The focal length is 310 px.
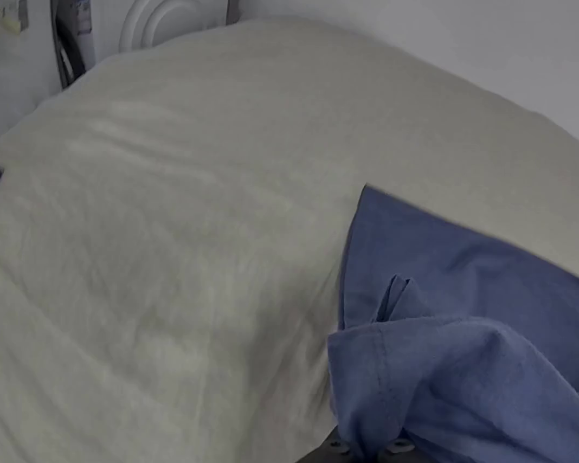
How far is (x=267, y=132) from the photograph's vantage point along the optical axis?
367 mm

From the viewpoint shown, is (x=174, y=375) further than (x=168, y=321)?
No

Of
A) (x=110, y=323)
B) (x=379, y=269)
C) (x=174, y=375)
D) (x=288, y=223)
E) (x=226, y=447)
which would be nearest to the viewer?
(x=226, y=447)

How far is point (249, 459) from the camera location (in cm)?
14.7

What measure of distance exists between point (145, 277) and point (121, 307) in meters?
0.030

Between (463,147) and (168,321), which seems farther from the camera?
(463,147)

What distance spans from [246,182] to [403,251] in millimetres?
163

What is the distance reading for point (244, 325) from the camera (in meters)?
0.206

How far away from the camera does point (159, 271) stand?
0.759 feet

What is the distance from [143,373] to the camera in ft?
0.588

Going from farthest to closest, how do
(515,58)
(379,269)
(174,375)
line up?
(515,58) > (379,269) > (174,375)

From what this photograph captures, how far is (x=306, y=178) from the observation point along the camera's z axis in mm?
314

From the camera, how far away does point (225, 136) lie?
35.6 cm

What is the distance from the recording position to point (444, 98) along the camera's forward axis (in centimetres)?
56.3

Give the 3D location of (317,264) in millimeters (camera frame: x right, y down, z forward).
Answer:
(22, 26, 244)

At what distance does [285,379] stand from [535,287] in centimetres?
26.0

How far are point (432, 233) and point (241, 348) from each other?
204 mm

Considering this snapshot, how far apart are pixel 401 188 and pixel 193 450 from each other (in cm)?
30.4

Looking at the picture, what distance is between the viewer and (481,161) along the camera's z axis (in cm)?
39.2

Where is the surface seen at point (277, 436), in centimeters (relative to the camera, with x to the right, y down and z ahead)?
(-1.3, 12.0, 15.7)

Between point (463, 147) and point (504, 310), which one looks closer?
point (504, 310)

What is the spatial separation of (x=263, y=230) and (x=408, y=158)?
214 millimetres

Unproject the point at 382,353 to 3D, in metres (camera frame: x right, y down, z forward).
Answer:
(0.036, 0.048, 0.110)
